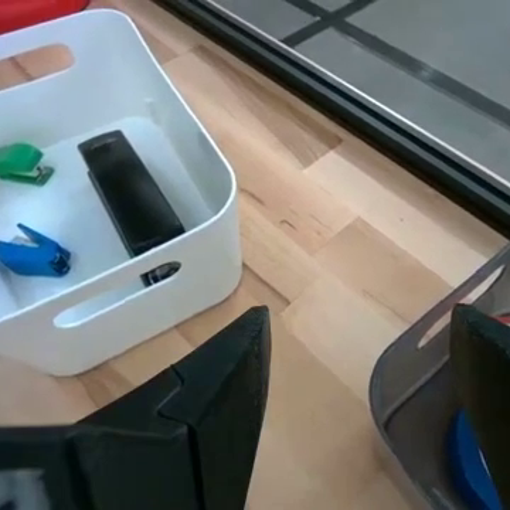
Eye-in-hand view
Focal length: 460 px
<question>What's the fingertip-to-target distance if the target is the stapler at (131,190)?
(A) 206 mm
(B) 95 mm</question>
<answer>A</answer>
